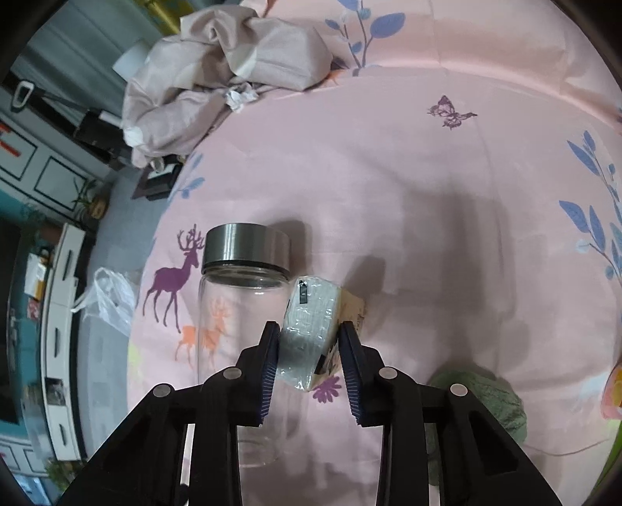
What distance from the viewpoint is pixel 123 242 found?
3.569 feet

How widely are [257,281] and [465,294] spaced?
0.520ft

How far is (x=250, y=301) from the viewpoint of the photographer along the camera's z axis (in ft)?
0.643

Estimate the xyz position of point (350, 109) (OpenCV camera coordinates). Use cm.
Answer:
(4.6, -17.5, 22.3)

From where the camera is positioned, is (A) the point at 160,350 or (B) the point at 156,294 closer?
(A) the point at 160,350

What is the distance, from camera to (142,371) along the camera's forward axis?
216 millimetres

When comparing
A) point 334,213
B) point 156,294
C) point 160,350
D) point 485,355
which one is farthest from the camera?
point 156,294

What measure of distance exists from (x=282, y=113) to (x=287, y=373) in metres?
0.285

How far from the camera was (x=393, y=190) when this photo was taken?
18.0 cm

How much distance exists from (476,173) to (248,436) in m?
0.295

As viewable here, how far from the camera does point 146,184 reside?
1027 mm

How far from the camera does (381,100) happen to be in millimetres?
214

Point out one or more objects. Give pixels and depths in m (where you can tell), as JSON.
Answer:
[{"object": "small wrapped tissue pack", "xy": [311, 331], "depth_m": 0.103}, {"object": "clear glass jar", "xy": [237, 319]}]

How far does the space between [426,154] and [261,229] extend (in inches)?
6.20

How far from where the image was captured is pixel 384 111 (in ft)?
0.681

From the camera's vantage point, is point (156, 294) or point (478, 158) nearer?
point (478, 158)

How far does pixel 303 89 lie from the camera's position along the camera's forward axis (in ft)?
0.832

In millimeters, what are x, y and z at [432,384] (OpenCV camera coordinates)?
(78, 75, 124)
